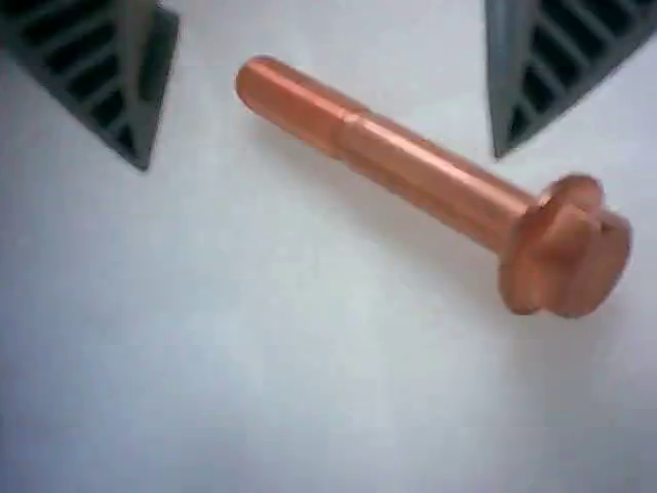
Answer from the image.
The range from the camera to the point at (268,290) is 7.0 inches.
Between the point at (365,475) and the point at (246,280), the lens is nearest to the point at (246,280).
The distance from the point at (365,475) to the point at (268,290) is 4.0 inches.
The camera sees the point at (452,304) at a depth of 7.4 inches.
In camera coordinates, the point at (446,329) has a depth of 7.5 inches.
